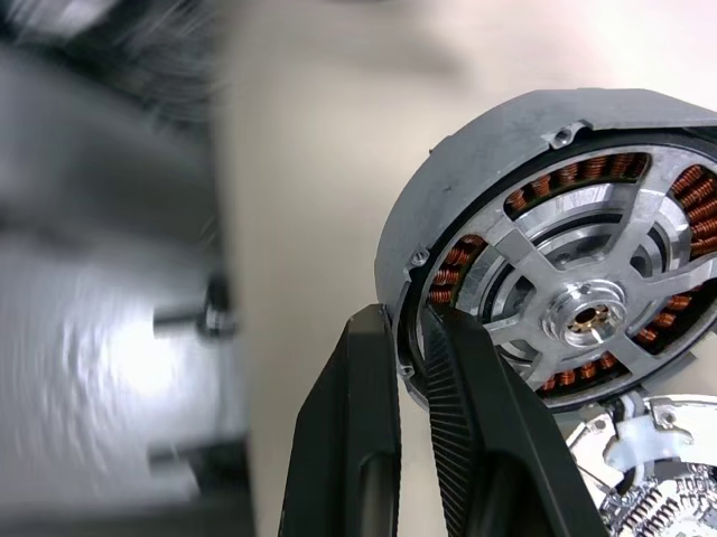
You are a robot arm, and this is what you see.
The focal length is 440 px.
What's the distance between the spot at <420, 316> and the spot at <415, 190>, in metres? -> Just about 0.026 metres.
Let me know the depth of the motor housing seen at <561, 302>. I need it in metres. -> It's about 0.093 metres away.
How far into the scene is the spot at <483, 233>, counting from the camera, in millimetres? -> The spot at <483, 233> sits about 85 millimetres away.
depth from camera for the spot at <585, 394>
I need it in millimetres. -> About 112 millimetres from the camera.
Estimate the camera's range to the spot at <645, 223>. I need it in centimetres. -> The spot at <645, 223> sits about 8.7 centimetres away.
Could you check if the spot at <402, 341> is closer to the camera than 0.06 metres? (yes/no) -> No
